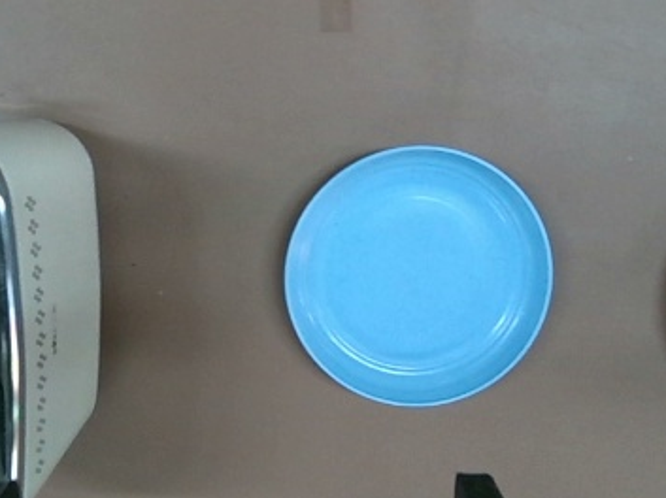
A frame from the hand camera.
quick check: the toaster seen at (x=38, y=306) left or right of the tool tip Looks like left.
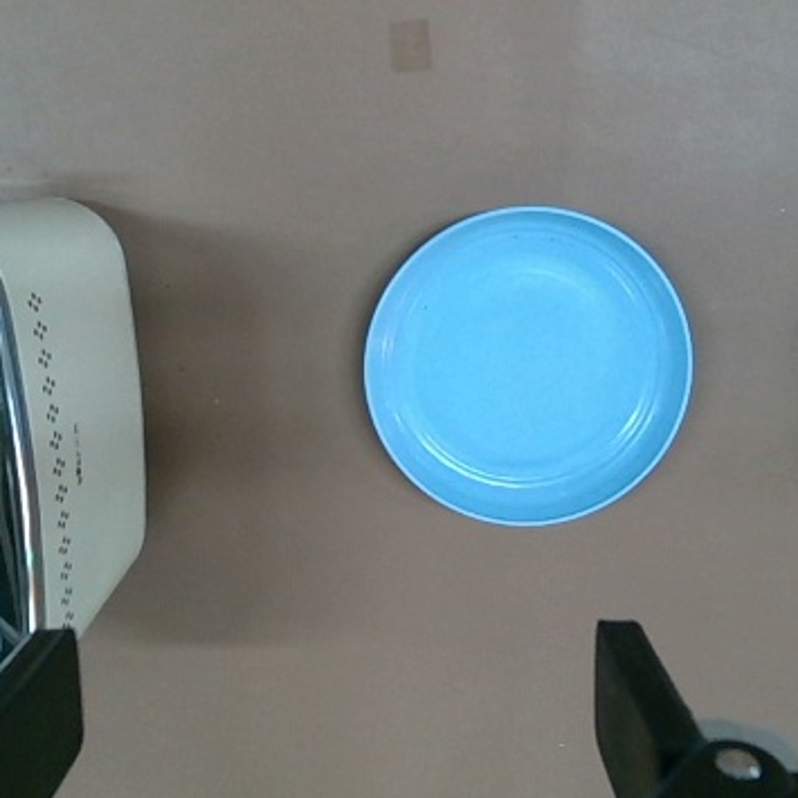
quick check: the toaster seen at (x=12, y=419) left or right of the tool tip Looks like left.
